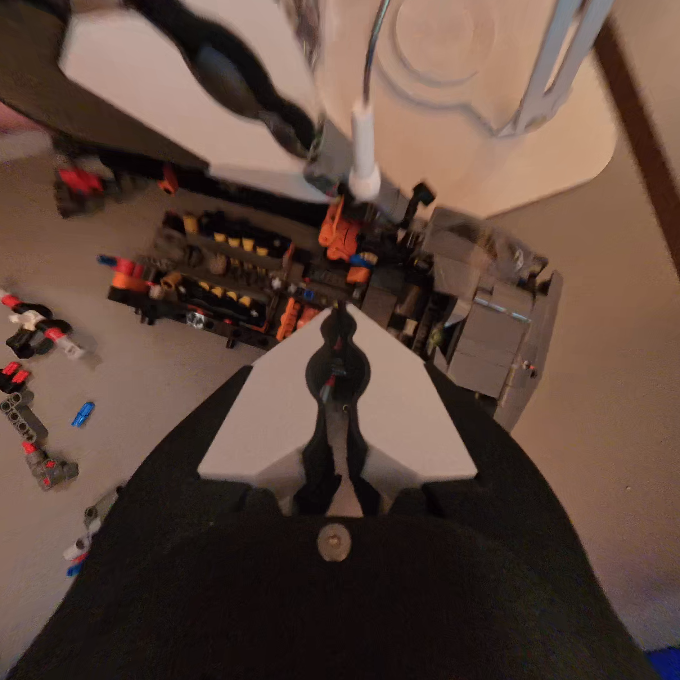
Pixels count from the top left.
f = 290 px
Input: What depth would a depth sensor at the camera report for the table at (136, 378)? Report lengths in inches. A rough figure will do. Don't use digits.
Output: Seven inches.
Input: What's the distance from my viewpoint to pixel (593, 316)? Report lengths in inches. A rough figure will do. Don't use digits.
Output: Seven inches.
Input: Pixel (432, 456) closer than pixel (627, 510)? Return a boolean.
Output: True
